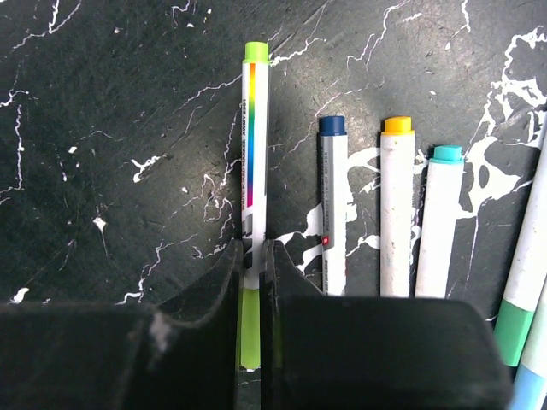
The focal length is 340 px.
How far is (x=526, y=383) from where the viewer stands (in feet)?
0.53

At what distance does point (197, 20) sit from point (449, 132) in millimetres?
112

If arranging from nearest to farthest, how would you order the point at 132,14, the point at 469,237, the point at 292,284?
1. the point at 292,284
2. the point at 132,14
3. the point at 469,237

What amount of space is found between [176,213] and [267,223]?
41mm

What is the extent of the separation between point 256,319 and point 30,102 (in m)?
0.13

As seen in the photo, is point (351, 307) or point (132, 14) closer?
point (351, 307)

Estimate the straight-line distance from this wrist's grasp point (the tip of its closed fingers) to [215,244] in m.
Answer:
0.02

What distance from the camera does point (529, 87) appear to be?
13.4 centimetres

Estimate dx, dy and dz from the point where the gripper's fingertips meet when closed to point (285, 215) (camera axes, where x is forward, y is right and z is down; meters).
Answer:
(0.000, 0.013, -0.013)

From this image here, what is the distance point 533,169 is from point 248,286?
0.13 m

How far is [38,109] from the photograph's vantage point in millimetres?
140

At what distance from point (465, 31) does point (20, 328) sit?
0.16m

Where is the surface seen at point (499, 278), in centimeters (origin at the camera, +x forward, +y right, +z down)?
(15.6, 10.5, 3.3)

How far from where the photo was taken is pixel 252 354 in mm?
156

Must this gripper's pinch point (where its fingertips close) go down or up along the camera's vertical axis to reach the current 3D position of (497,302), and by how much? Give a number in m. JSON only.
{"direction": "down", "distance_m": 0.029}

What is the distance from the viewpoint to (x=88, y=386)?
0.094ft

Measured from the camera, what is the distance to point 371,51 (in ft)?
0.43

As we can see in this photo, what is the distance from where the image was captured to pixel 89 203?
0.15 meters

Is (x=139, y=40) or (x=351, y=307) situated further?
(x=139, y=40)

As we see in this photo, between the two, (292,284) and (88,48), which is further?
(88,48)

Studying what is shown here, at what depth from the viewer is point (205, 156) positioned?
0.471ft

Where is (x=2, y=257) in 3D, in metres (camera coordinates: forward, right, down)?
(0.157, -0.129, 0.023)

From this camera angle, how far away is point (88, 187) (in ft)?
0.48

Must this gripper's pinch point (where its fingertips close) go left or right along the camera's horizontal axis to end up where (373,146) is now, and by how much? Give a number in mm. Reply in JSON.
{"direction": "right", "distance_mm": 50}

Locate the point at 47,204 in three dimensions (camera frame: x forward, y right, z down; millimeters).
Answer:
(150, -102, -2)

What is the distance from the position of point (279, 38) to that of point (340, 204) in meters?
0.07

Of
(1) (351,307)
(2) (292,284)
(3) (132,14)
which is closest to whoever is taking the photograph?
(1) (351,307)
